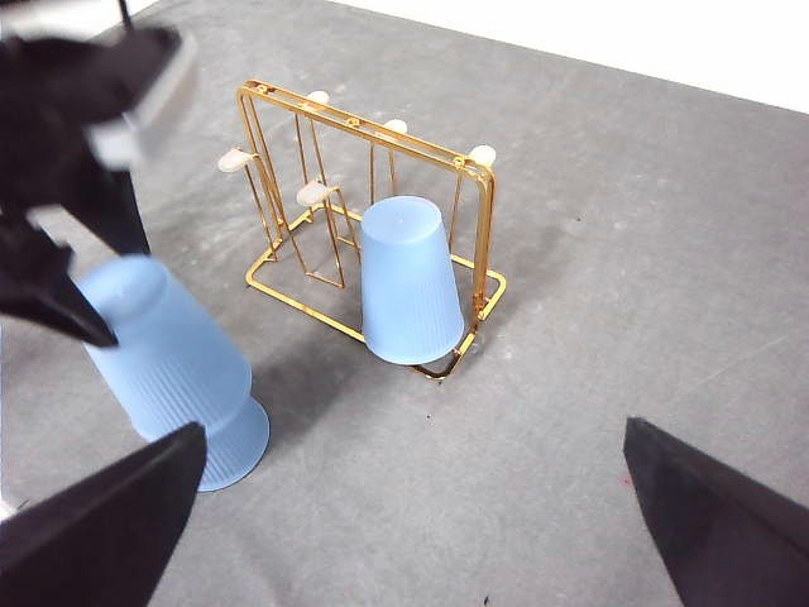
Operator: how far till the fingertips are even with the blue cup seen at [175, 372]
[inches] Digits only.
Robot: 7.7
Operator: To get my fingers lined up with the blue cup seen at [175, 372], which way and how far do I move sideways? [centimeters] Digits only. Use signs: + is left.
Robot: 14.1
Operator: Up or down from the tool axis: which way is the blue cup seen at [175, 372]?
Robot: down
